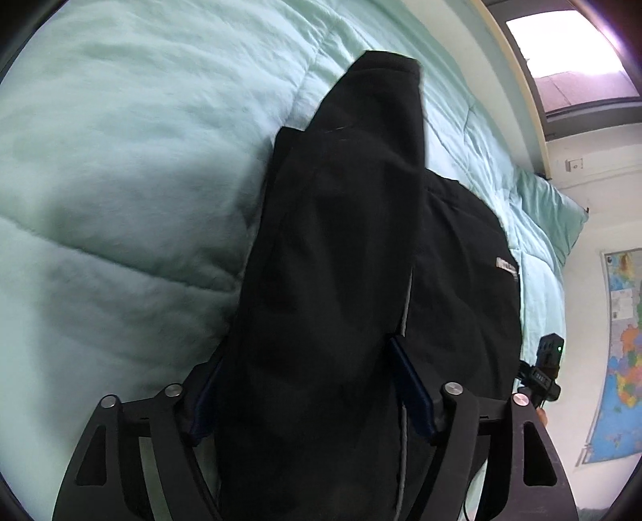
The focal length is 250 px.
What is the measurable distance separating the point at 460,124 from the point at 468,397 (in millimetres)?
544

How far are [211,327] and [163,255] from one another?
0.039 meters

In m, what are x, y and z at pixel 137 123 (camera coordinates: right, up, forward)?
(-0.088, 0.073, 0.080)

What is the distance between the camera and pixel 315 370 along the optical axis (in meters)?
0.088

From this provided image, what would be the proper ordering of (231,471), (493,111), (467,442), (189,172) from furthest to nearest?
(493,111), (189,172), (231,471), (467,442)

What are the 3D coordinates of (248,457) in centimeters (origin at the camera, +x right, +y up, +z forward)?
(-2.7, -7.3, 7.5)

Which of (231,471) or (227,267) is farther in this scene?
(227,267)

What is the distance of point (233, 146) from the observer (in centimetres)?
11.6

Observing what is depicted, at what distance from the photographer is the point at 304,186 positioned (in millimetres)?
104

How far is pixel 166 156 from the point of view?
0.093 metres

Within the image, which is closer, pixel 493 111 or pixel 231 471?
pixel 231 471

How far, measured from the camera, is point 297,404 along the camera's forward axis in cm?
8.3

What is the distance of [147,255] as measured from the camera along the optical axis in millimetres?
88

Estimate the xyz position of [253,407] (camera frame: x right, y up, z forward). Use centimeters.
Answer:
(-2.3, -4.9, 7.8)

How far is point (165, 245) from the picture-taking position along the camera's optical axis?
9.4cm

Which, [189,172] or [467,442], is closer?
[467,442]

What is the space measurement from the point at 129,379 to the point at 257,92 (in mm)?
174

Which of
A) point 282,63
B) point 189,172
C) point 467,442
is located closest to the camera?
point 467,442

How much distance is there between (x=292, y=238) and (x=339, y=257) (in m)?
0.021

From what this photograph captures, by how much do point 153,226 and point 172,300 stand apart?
34 mm

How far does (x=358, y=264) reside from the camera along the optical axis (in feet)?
0.342

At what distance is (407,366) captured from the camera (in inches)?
3.47

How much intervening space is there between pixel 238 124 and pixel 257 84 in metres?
0.040
